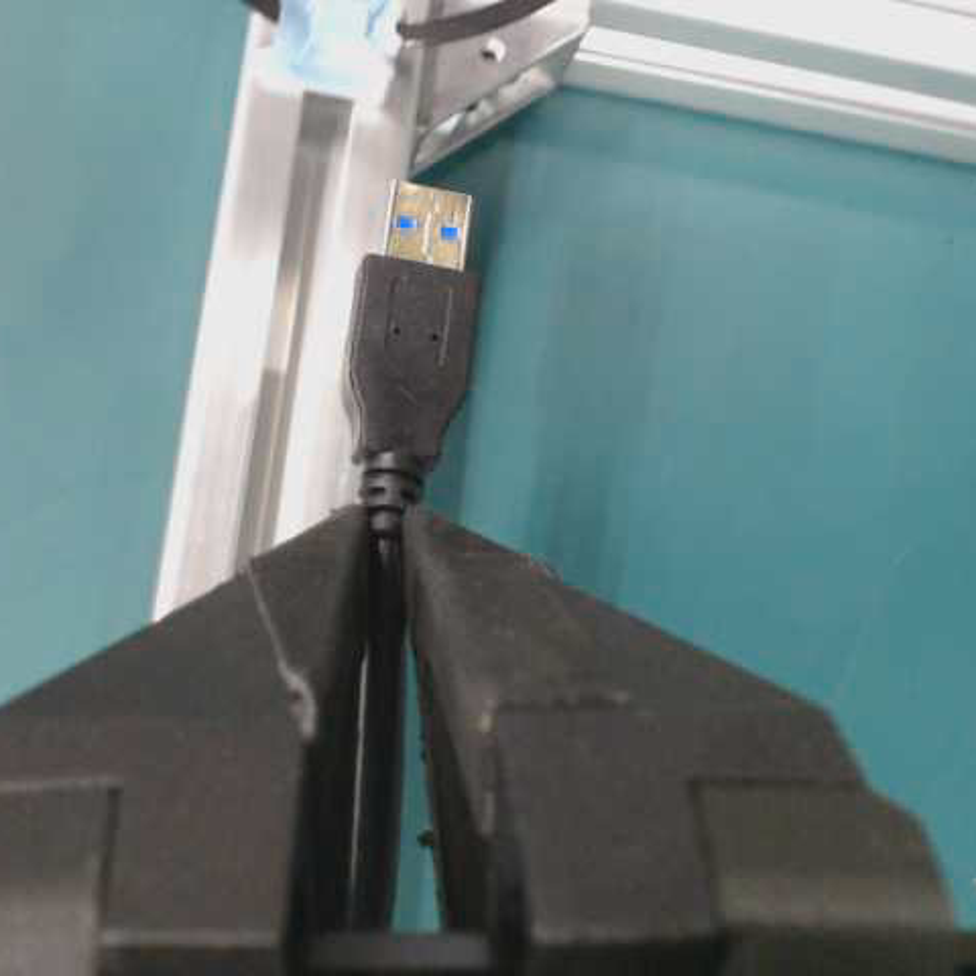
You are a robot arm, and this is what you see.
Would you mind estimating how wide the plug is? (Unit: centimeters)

About 1.5 cm.

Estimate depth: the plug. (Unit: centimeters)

About 16.3 cm.

